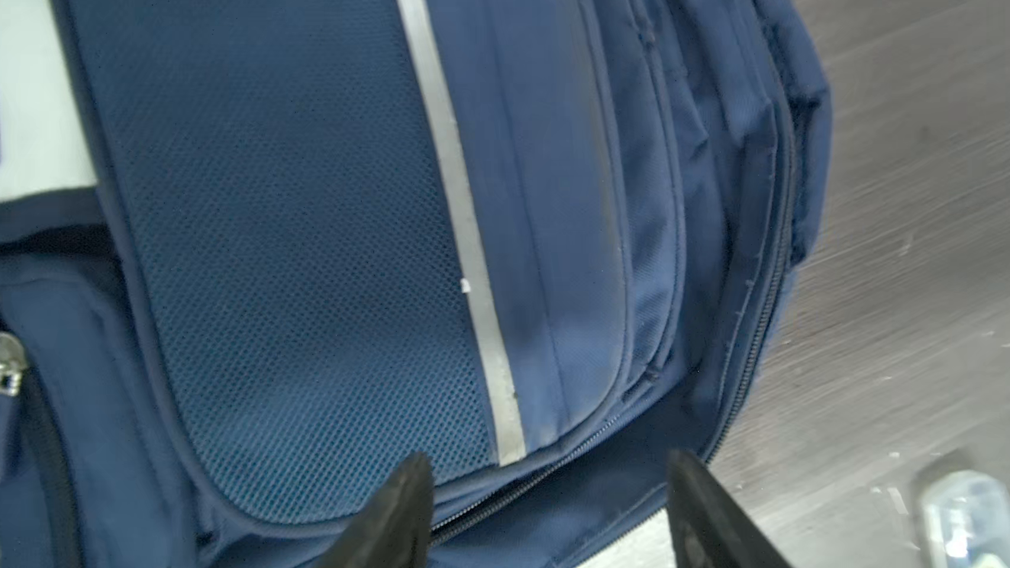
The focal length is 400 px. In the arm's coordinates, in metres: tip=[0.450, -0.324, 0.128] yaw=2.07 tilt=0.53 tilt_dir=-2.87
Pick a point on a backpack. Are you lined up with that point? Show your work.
Backpack: at (396, 180)
Going straight down, the gripper lands at: (526, 425)
Gap right in the picture ≈ -0.041 m
Gap up in the picture ≈ 0.075 m
Picture right, in the arm's axes = (cos(yaw), sin(yaw)) = (cos(2.07), sin(2.07)) = (-0.479, 0.878)
Picture up, in the arm's axes = (-sin(yaw), cos(yaw)) = (-0.878, -0.479)
Move = gap right × picture right + gap up × picture up = -0.041 × (-0.479, 0.878) + 0.075 × (-0.878, -0.479) = (-0.046, -0.072) m
Goal = tip + move = (0.450, -0.324) + (-0.046, -0.072) = (0.404, -0.396) m
Length of the move = √((-0.046)² + (-0.072)²) = 0.085 m
Lined up (within 0.02 m)? 0.085 ≥ 0.02, so no
